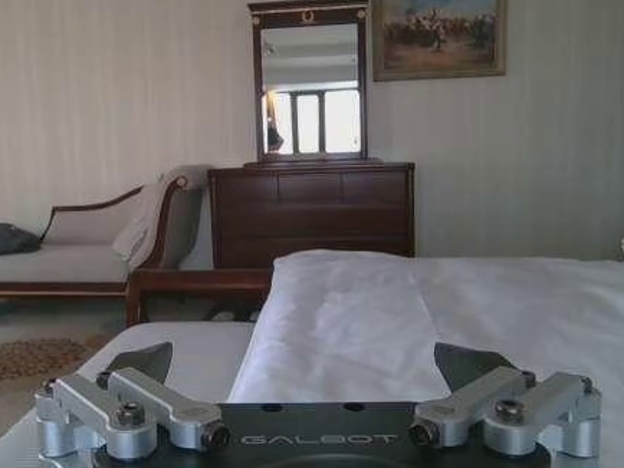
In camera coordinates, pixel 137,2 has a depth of 3.38 metres.
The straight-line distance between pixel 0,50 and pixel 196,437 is 4.03 metres.
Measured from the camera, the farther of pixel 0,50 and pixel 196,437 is pixel 0,50.
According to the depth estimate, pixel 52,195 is 3.56 metres from the camera.
